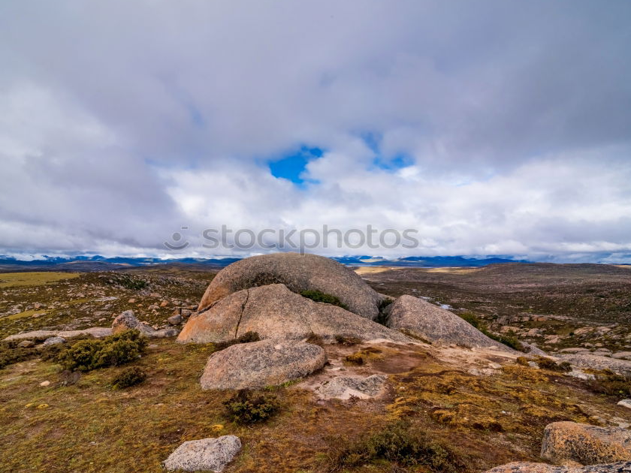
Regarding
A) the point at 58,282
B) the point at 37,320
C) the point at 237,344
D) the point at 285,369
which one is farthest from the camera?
the point at 58,282

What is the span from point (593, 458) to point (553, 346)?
29.9 metres

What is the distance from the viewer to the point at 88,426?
8220mm

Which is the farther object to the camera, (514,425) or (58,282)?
(58,282)

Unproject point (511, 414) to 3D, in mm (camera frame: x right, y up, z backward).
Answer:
(6267, -5883, -9606)

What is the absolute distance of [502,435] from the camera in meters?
8.34

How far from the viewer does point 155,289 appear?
51.6 m

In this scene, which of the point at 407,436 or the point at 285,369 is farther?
the point at 285,369

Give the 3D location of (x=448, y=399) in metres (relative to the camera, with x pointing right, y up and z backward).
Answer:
(4.73, -5.97, -10.49)

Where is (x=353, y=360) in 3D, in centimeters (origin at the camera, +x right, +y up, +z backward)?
(177, -628, -1399)

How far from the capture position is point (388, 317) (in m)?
23.1

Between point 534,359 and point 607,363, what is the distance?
2789 mm

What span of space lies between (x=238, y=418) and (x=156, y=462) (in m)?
2.45

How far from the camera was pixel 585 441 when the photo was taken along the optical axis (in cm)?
702

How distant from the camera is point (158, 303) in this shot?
3202 cm

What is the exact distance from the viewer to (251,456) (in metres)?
7.00

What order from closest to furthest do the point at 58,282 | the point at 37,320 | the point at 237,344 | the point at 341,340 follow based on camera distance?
1. the point at 237,344
2. the point at 341,340
3. the point at 37,320
4. the point at 58,282

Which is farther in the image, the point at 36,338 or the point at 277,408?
the point at 36,338

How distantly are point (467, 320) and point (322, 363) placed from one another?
60.6 feet

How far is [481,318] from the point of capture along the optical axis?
1969 inches

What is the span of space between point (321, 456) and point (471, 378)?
341 inches

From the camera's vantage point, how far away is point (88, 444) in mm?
7267

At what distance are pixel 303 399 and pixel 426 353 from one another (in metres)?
8.79
